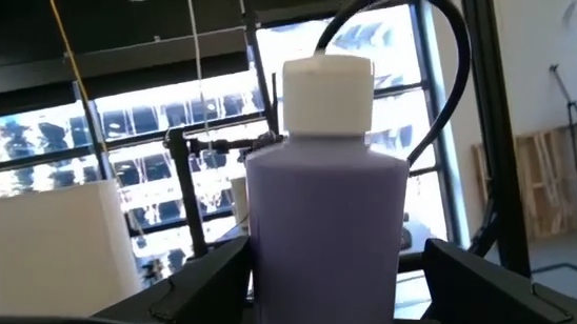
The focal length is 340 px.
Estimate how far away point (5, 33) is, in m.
2.644
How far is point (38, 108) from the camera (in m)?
2.802
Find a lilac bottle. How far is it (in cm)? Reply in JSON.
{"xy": [329, 222], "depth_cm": 8.7}
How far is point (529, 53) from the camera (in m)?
2.927
